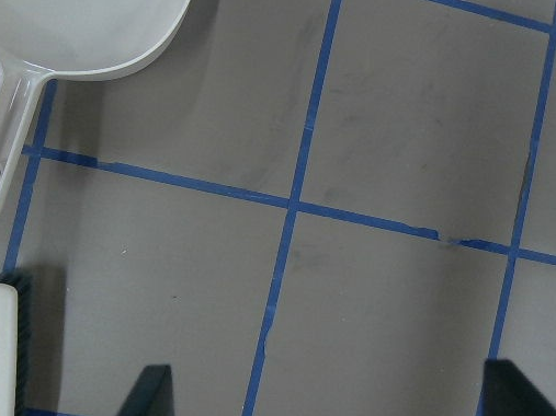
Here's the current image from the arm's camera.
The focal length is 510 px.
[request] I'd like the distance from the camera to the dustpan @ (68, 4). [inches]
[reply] 18.3
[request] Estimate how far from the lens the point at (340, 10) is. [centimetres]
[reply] 49.6
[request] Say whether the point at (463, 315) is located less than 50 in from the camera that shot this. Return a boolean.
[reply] true
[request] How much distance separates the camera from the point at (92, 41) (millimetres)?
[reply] 469
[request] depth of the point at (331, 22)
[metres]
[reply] 0.495
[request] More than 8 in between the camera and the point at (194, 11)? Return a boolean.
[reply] true
